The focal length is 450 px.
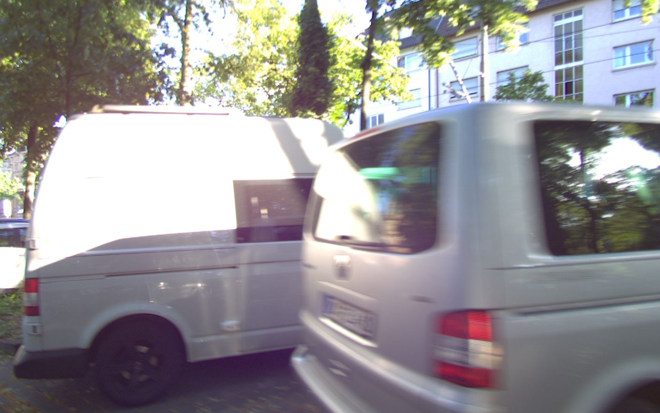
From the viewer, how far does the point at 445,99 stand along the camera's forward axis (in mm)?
1974

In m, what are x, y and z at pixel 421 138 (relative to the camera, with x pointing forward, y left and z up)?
(2.00, -0.39, 0.28)

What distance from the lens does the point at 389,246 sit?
2.06 meters

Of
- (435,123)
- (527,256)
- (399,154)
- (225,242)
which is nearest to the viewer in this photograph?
(527,256)

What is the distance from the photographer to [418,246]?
1841mm

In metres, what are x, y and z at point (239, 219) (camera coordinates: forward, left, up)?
(3.82, 0.79, -0.11)

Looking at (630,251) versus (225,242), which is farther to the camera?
(225,242)

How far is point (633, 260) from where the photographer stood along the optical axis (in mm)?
1847

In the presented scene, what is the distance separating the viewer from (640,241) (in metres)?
1.91

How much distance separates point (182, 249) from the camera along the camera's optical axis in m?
3.59

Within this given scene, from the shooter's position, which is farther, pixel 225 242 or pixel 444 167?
pixel 225 242

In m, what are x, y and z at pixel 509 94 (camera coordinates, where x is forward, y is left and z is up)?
(1.85, -0.70, 0.42)

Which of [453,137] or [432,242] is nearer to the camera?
[432,242]

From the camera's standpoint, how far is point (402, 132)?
2.16 m

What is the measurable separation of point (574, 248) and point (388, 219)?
74 centimetres

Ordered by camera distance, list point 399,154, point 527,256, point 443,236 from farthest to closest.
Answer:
point 399,154
point 443,236
point 527,256

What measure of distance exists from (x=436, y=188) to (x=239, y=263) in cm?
232

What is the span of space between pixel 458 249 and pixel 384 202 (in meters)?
0.60

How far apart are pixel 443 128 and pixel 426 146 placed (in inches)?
4.8

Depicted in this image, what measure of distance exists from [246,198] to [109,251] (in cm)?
119

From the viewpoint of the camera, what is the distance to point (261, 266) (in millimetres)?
3833

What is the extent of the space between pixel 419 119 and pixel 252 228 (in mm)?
2251

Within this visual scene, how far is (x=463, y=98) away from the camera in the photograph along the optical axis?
6.20 feet
